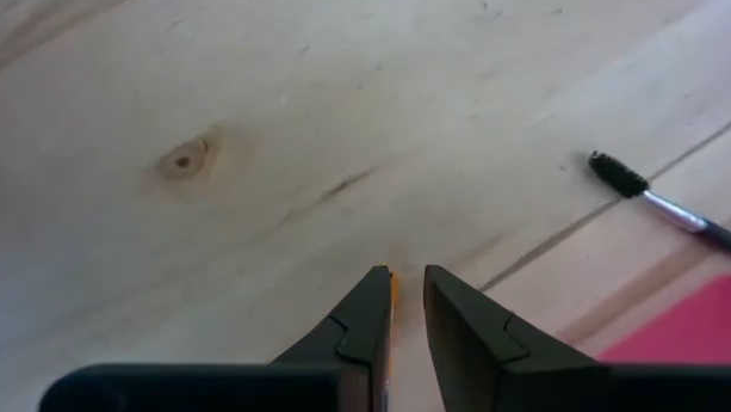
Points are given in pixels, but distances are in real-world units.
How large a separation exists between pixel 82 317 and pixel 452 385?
0.093 meters

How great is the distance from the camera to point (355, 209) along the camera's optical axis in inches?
4.21

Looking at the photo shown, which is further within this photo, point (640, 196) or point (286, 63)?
point (640, 196)

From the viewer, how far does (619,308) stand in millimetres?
136

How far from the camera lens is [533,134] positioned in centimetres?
11.2

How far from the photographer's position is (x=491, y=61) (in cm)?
10.5

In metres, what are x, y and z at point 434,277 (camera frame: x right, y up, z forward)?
(0.017, -0.018, 0.097)

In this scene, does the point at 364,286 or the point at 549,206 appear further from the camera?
the point at 549,206

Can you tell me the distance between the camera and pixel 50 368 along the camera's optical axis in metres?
0.100

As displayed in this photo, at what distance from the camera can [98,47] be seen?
0.282ft

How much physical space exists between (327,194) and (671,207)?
118 mm

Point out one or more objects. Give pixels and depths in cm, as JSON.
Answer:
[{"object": "thin dark-handled brush", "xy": [668, 209], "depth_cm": 12.9}]

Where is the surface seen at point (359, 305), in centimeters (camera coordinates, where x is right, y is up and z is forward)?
(-0.1, -2.0, 7.9)

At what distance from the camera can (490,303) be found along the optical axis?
8.0 centimetres

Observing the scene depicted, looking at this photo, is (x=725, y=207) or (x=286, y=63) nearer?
(x=286, y=63)

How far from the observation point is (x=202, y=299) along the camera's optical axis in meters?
0.104

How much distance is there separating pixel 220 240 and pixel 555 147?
100 millimetres

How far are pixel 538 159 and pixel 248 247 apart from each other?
0.087 m
